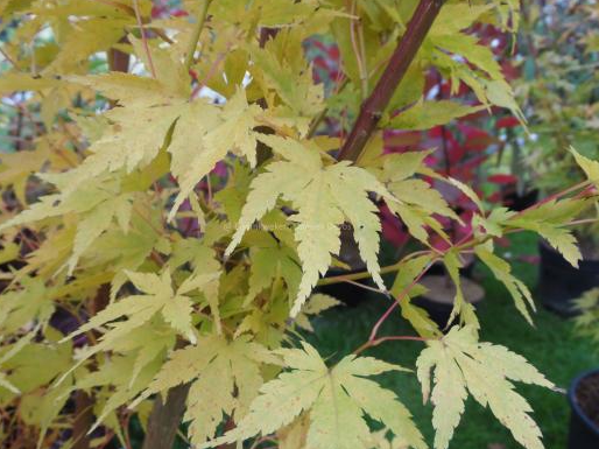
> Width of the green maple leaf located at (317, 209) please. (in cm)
Looks like 7.0 centimeters.
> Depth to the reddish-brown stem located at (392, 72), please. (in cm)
It's roughly 28.9 centimeters from the lens.
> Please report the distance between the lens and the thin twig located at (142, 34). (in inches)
The camera is 10.7 inches from the thin twig located at (142, 34).
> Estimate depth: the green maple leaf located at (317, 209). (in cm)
The depth is 25.5 centimeters.
